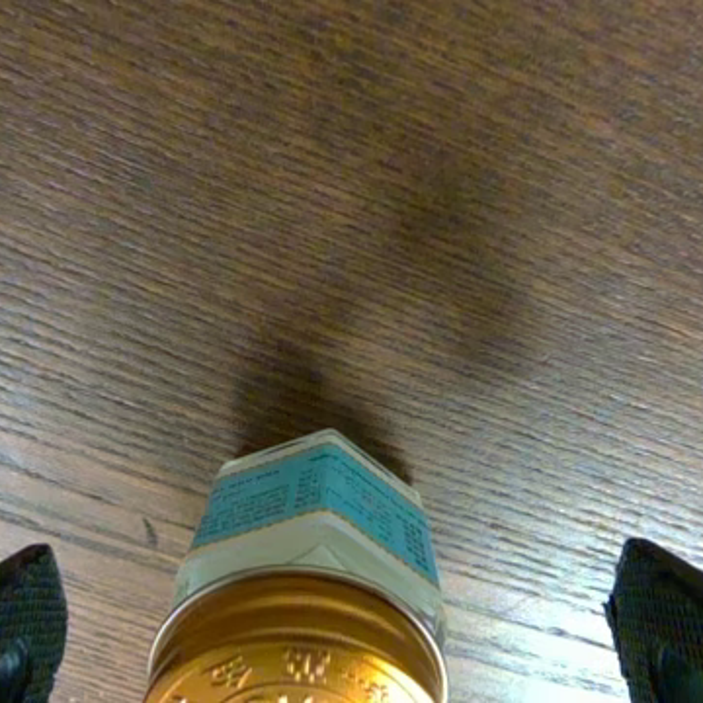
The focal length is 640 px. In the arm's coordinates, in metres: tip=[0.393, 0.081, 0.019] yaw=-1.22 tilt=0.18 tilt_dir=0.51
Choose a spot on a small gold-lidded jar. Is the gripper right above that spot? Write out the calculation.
Small gold-lidded jar: at (301, 635)
Spot straight below the gripper: (337, 576)
Gap right in the image ≈ -0.004 m
Gap up in the image ≈ 0.007 m, ignoring height (the point only appears below the landing spot because of the viewpoint)
Image right, in the arm's axes = (cos(yaw), sin(yaw)) = (cos(-1.22), sin(-1.22)) = (0.344, -0.939)
Image up, in the arm's axes = (-sin(yaw), cos(yaw)) = (0.939, 0.344)
Move = gap right × image right + gap up × image up = -0.004 × (0.344, -0.939) + 0.007 × (0.939, 0.344) = (0.005, 0.006) m
New position = tip + move = (0.393, 0.081) + (0.005, 0.006) = (0.398, 0.087) m
Distance to move = √(0.005² + 0.006²) = 0.008 m
Lined up (within 0.02 m)? 0.008 < 0.02, so yes
